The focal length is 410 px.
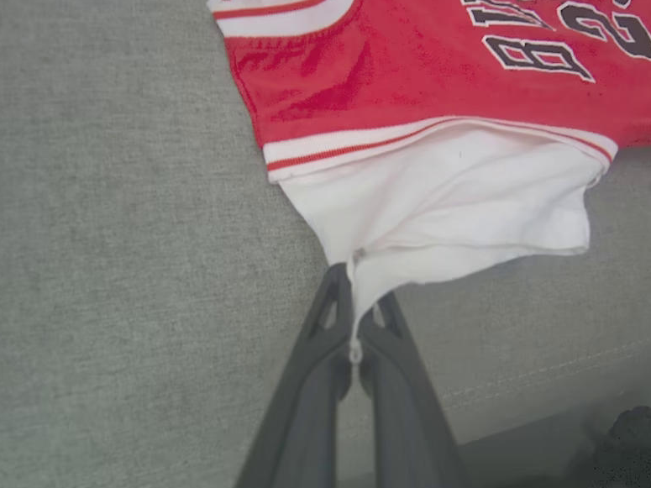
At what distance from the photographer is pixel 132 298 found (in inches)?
6.75

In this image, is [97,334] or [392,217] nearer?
[392,217]

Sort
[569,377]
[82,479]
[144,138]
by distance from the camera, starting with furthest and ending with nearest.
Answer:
[569,377] → [144,138] → [82,479]

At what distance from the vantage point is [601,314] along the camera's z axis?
0.726 feet

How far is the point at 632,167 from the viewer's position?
236 mm

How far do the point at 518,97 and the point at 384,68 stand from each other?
3.03 inches

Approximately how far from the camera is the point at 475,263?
136mm

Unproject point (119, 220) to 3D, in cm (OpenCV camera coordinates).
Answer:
(-8.3, -1.0, 17.7)

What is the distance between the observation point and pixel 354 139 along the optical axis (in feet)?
0.623

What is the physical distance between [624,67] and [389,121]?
7.34 inches

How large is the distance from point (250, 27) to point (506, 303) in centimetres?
19.3

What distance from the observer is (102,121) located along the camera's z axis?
0.186 m

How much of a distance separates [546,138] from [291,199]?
0.387 feet

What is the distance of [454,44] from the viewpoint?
0.226 m

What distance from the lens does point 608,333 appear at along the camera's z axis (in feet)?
0.729

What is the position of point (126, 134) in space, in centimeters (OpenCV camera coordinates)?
(-8.6, -4.7, 18.7)

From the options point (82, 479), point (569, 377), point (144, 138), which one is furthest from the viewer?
point (569, 377)

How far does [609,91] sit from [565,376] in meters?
0.177

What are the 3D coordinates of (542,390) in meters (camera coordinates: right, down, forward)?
(0.119, 0.081, 0.214)

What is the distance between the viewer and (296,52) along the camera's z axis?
21.0cm

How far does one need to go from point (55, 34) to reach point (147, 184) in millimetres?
86

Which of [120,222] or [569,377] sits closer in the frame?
[120,222]

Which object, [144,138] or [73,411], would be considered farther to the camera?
[144,138]
